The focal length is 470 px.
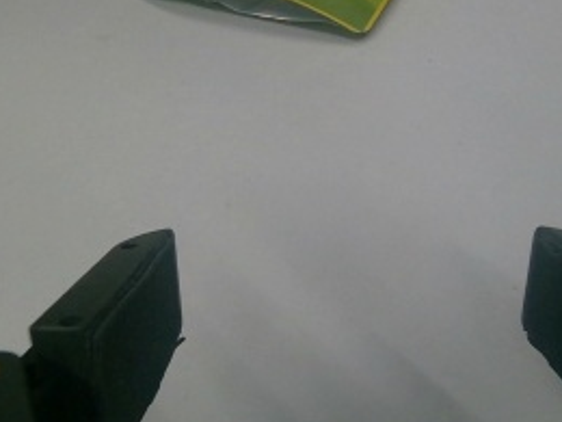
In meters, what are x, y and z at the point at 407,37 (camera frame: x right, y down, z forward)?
(0.059, -0.081, 0.217)

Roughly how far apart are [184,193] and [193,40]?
0.099 m

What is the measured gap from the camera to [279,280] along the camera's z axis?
0.485ft

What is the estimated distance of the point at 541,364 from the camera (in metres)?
0.122

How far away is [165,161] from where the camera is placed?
186mm

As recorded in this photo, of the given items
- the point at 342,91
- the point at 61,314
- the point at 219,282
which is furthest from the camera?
the point at 342,91

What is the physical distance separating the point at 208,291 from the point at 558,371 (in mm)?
99

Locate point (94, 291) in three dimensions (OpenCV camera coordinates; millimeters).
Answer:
(-29, 12, 74)

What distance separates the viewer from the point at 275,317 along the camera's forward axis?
0.140 metres

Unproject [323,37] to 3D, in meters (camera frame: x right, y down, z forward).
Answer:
(0.021, -0.083, 0.225)

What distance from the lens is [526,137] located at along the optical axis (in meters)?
0.172

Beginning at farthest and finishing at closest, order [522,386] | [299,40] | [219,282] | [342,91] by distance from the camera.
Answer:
[299,40]
[342,91]
[219,282]
[522,386]

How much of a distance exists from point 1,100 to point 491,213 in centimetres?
21.6

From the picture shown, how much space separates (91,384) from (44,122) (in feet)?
0.573

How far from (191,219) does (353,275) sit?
0.198ft

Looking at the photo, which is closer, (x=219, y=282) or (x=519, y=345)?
(x=519, y=345)

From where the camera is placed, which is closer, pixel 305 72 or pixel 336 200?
pixel 336 200

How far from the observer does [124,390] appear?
71 mm

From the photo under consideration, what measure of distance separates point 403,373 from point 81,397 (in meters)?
0.087

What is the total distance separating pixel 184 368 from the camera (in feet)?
0.440

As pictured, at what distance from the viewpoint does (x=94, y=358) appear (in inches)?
2.53

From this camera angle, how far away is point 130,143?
195mm

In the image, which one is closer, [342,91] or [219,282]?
[219,282]
